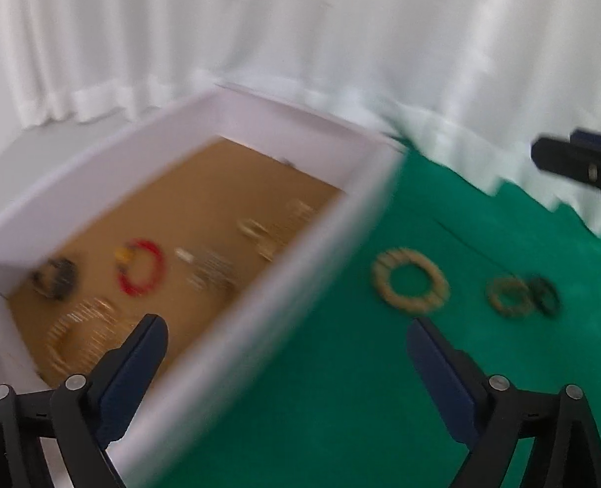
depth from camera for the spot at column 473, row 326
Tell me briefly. That's 30.4 centimetres.
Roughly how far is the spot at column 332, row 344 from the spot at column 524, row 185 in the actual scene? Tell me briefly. That's roughly 53.1 centimetres.
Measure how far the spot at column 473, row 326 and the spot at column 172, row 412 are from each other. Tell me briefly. About 31.6 centimetres, straight-line.
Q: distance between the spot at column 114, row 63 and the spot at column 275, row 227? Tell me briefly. Straight line: 52.0 centimetres.
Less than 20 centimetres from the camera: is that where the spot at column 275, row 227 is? No.
